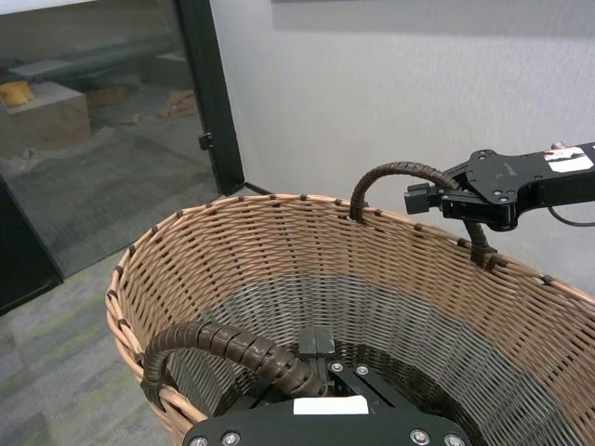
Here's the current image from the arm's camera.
distance between the spot at x=260, y=55 and the spot at x=108, y=161 (cm) ... 83
distance between the spot at x=380, y=317 and the spot at x=574, y=137 (cm) ... 81
greater camera distance (the spot at x=380, y=317, the spot at x=574, y=137) ... spot at x=574, y=137
camera depth of the spot at x=381, y=124 (cm) ... 129
